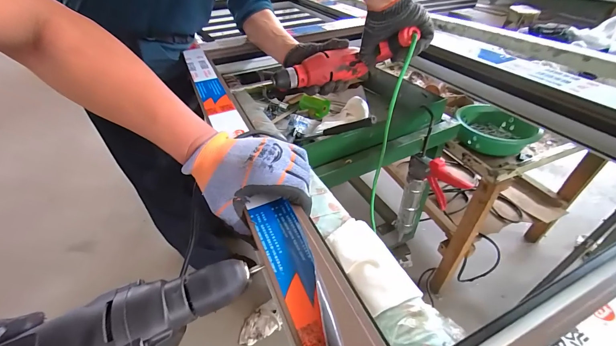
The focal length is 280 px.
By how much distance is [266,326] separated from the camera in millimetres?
1045

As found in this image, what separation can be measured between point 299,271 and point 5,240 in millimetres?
2675

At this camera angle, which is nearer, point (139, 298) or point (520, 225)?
point (139, 298)

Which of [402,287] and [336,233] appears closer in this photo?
[402,287]

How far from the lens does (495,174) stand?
0.74 m

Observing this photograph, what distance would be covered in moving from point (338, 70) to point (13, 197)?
2.62 metres

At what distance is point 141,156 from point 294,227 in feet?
2.10

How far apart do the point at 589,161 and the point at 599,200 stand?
81.2 cm

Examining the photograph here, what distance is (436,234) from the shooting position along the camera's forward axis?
4.378 ft

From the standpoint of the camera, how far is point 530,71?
1.792 ft

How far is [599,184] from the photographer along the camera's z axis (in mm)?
1612

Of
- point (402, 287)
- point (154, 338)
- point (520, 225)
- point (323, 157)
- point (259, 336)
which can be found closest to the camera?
point (154, 338)

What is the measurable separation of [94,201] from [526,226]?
109.40 inches

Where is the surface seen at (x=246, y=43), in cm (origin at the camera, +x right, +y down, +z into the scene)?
(-16.6, -34.9, 76.3)

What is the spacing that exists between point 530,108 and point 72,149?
2.75 m

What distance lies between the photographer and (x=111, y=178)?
7.264 feet

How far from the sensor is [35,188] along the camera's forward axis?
2.07 m

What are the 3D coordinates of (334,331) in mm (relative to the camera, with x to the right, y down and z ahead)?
(18, 106, 189)

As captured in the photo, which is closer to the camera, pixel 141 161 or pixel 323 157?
pixel 323 157

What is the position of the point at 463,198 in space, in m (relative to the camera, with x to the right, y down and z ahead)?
(0.654, 0.107, 1.191)

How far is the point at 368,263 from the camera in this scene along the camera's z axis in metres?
0.30

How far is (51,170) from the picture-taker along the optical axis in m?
2.12

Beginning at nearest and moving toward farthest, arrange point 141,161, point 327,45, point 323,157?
point 327,45, point 323,157, point 141,161
